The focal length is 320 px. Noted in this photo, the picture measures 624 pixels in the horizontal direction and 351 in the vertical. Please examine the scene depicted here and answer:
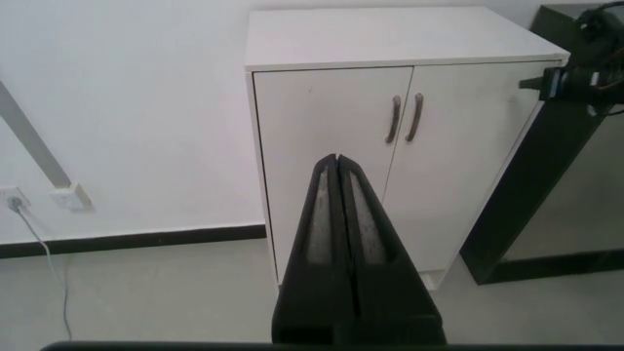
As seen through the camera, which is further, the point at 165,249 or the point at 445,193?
the point at 165,249

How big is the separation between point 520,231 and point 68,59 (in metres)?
1.150

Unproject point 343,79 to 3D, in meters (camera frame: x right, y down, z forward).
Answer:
(0.048, -0.149, 0.481)

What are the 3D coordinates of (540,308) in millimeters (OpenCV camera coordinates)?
(737, 419, 1024)

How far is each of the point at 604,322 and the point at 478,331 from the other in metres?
0.419

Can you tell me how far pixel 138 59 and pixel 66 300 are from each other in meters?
0.804

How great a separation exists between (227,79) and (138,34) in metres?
0.197

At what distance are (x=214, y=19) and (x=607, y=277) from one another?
1463mm

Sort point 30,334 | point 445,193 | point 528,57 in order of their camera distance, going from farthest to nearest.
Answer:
point 30,334, point 445,193, point 528,57

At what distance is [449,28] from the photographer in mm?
585

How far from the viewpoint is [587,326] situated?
0.999 m

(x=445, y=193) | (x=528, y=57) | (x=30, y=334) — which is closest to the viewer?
(x=528, y=57)

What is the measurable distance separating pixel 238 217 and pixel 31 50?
0.671 m

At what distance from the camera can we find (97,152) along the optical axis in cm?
84.4

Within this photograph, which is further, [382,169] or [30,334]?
[30,334]

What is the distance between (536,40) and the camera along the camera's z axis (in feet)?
1.789

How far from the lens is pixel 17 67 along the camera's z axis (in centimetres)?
68.3

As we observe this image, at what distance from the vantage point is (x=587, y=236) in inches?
37.23

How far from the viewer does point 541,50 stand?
1.685 feet

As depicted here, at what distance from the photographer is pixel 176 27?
66.6 cm

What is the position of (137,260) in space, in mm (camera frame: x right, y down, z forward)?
(-588, 278, 1077)

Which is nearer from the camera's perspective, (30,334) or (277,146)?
(277,146)

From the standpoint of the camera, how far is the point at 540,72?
0.523 m
